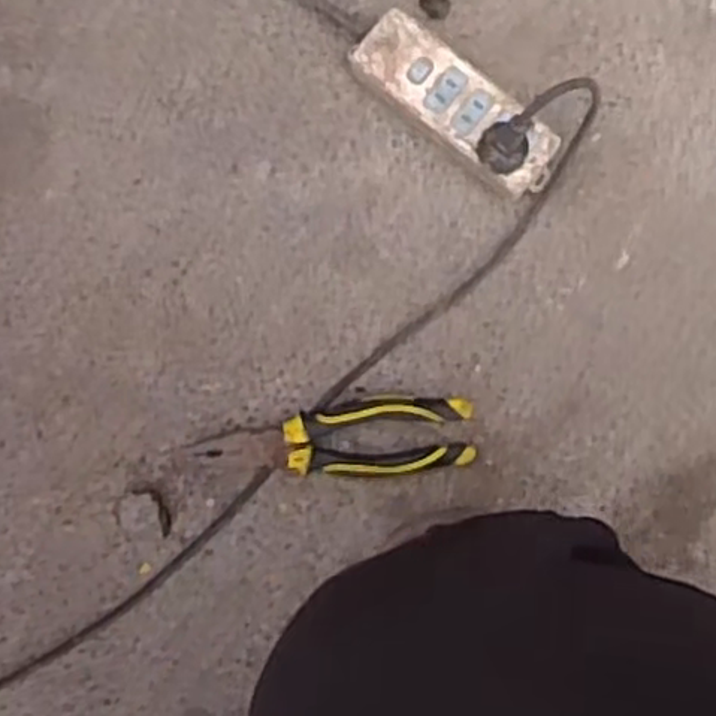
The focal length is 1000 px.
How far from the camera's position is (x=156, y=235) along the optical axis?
72.7cm

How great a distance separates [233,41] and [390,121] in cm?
12.9

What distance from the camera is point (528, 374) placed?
28.52 inches

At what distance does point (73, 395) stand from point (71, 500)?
7.5 cm

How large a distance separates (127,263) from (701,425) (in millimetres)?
433

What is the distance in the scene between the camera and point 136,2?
2.407ft

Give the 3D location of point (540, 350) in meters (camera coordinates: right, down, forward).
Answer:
(0.133, -0.005, 0.725)

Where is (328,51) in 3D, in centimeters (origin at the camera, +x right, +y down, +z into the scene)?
(-2.2, -22.2, 72.7)

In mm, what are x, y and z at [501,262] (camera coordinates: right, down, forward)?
(105, -70, 726)

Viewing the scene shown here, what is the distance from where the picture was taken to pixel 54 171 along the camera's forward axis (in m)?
0.73

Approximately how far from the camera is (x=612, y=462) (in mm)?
719

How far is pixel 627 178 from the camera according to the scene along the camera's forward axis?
0.73 meters

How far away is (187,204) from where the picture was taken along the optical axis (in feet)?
2.38

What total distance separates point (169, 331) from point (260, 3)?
247 mm

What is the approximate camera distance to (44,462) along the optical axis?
723mm

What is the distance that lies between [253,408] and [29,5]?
33.4 cm

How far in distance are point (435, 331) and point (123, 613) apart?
30.5 cm

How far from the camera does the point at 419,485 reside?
0.73 m
